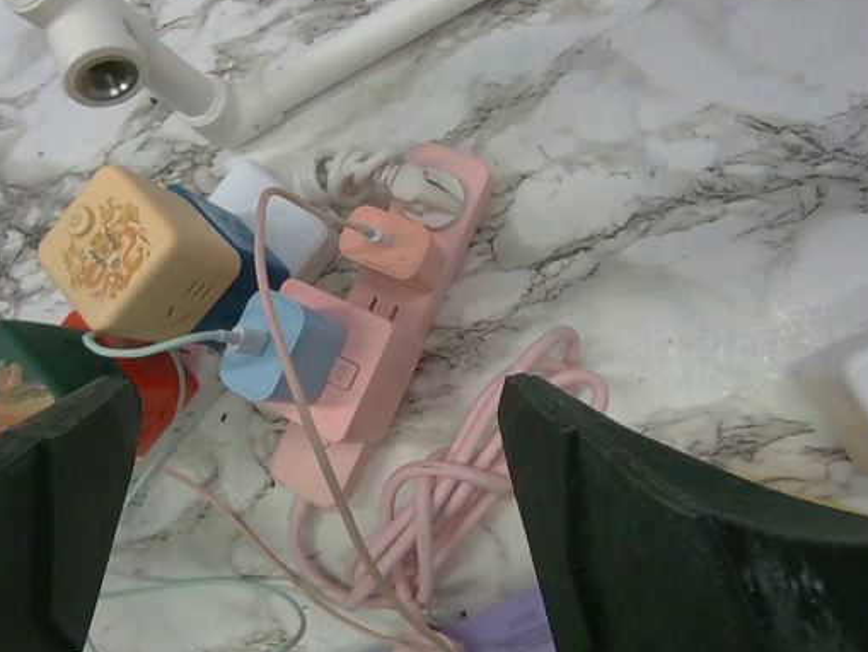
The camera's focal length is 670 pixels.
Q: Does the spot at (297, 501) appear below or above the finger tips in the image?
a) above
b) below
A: b
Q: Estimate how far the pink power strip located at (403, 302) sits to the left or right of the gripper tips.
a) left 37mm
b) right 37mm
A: b
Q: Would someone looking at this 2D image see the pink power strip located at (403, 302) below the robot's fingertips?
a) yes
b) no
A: b
